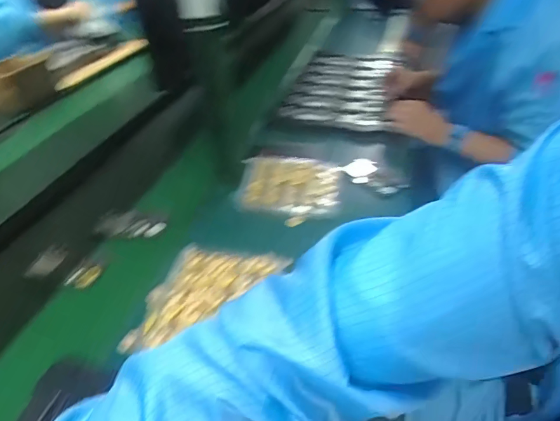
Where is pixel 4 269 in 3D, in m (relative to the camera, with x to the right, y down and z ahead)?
(-0.643, 0.139, 0.969)

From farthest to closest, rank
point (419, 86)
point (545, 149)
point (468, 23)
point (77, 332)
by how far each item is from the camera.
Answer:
point (419, 86) > point (468, 23) > point (77, 332) > point (545, 149)

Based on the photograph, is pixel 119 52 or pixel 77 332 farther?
pixel 119 52

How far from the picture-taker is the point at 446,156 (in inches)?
33.96

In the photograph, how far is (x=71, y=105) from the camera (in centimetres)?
145.1

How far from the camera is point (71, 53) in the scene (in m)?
1.391

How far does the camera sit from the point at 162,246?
0.706m

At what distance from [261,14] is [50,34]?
1.112m

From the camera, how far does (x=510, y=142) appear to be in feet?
2.632

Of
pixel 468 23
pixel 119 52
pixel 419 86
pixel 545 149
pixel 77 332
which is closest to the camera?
pixel 545 149

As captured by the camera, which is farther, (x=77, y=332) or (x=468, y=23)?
(x=468, y=23)

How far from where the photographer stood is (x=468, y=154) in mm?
853

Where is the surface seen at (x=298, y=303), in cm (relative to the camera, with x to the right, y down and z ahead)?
(1.1, 5.7, 25.5)

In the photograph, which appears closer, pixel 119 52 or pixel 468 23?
pixel 468 23

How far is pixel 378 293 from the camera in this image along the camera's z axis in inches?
9.42

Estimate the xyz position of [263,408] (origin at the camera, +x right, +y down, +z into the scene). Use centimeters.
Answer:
(-1.0, 11.8, 24.8)

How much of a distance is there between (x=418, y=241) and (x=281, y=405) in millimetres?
130

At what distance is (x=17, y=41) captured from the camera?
135.9 cm

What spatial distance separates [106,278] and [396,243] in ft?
1.790

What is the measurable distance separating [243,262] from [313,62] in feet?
3.215

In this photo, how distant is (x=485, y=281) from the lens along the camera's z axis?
0.696ft

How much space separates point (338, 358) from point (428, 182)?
0.673 meters

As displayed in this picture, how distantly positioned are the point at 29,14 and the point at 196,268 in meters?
1.359
